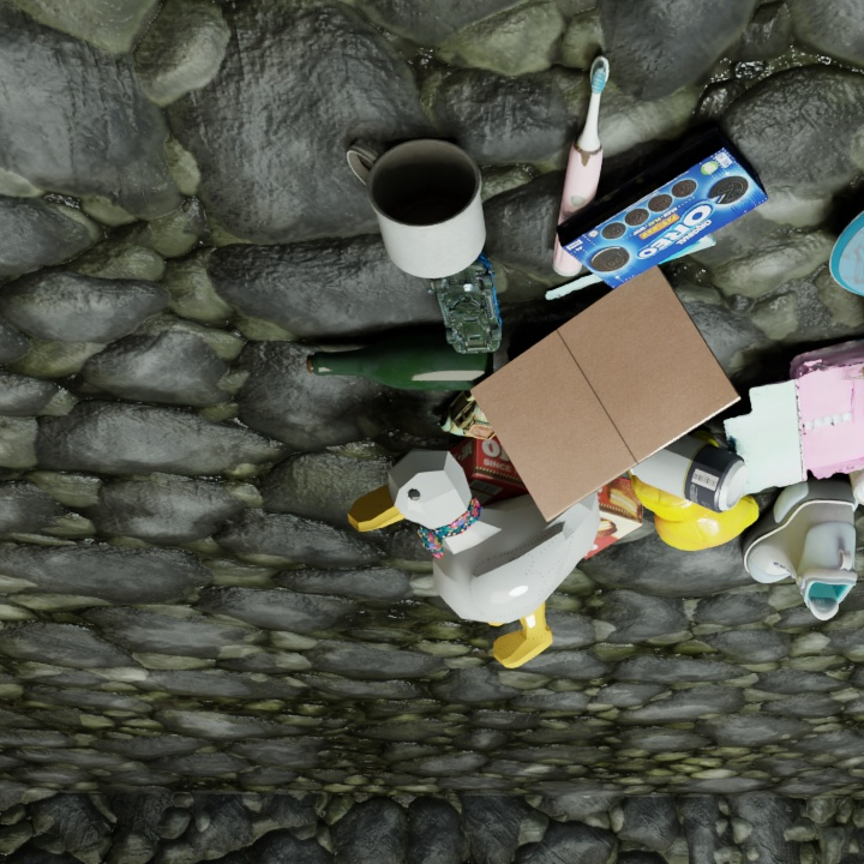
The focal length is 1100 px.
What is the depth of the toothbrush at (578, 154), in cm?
84.6
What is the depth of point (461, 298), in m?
0.94
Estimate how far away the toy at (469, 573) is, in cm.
117.0
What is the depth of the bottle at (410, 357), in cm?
104.1
